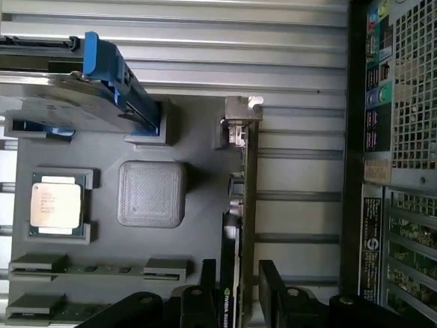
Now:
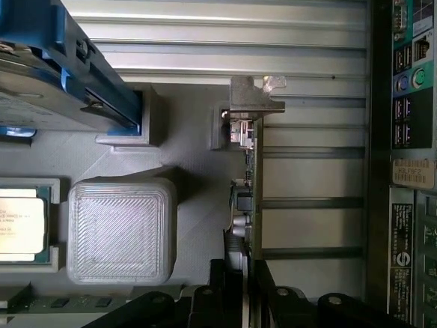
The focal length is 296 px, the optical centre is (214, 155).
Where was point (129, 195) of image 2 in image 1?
[156, 169]
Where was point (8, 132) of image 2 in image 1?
[53, 131]
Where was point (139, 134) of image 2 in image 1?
[157, 135]
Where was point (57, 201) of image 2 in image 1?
[91, 188]
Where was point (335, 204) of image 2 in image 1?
[318, 197]
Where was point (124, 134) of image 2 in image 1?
[145, 135]
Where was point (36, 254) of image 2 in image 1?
[73, 229]
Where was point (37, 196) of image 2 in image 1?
[75, 183]
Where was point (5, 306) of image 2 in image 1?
[50, 268]
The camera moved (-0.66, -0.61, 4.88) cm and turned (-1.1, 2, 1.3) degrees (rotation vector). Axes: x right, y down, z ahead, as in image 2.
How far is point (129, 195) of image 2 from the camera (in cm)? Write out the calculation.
Same point in image 1: (156, 169)
Lens distortion: small
Corrected for the turn = (156, 169) rotated by (1.1, -2, -1.3) degrees = (146, 165)
Parallax in y = 165 - 195 = -30 px
Pixels from centre = 165 - 155 = 10 px
Depth = (focal length * move down - pixels from centre * move ahead) / parallax = (296 * (-0.61) - 10 * 4.88) / (-30) = (-180.56 - 48.8) / (-30) = -229.36 / (-30) = 7.6 cm
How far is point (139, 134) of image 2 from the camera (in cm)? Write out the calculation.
Same point in image 1: (157, 135)
Lens distortion: small
Corrected for the turn = (157, 135) rotated by (1.1, -2, -1.3) degrees = (146, 131)
Parallax in x = 146 - 139 = 7 px, too small to triangulate
Estimated depth ~ 18.5 cm
